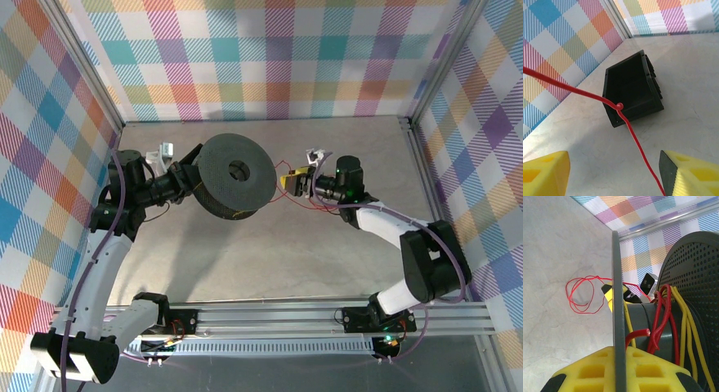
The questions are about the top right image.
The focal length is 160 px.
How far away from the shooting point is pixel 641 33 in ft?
2.424

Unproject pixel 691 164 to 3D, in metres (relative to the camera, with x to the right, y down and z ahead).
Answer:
(0.032, 0.030, 0.074)

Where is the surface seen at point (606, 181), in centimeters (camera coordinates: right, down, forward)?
(-2.9, 16.4, 31.1)

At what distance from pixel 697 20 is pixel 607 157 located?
0.472m

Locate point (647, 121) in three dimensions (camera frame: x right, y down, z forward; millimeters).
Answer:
(59, 53, 361)

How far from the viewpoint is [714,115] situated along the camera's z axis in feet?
0.958

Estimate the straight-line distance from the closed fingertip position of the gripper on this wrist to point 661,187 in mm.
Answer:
202

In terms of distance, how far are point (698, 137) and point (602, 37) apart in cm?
63.8

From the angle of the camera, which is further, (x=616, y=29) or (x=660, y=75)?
(x=616, y=29)

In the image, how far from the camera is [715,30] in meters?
0.475

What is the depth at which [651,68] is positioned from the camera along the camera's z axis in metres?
0.421

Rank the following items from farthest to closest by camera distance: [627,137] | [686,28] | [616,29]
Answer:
[616,29]
[686,28]
[627,137]

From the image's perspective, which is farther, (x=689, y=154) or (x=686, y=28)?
(x=686, y=28)

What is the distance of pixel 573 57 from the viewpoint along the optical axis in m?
0.715

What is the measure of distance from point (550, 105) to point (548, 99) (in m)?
0.030

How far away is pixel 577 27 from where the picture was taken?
689 millimetres

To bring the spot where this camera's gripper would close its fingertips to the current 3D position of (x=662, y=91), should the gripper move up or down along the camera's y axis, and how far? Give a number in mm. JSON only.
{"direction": "up", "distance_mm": 52}

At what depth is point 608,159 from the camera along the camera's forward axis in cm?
34.5

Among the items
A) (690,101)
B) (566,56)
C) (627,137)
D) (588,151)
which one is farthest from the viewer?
(566,56)

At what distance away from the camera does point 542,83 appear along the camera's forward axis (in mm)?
673

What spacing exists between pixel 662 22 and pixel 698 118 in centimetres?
43.5

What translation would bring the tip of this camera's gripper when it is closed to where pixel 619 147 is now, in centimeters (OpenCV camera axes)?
(-0.1, 7.4, 26.0)

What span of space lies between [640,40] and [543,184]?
0.688 metres

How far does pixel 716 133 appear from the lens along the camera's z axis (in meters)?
0.269

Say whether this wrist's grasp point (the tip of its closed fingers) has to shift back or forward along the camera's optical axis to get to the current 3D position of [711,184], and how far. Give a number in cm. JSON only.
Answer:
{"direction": "back", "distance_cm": 3.3}

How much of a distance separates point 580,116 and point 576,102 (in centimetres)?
10.4
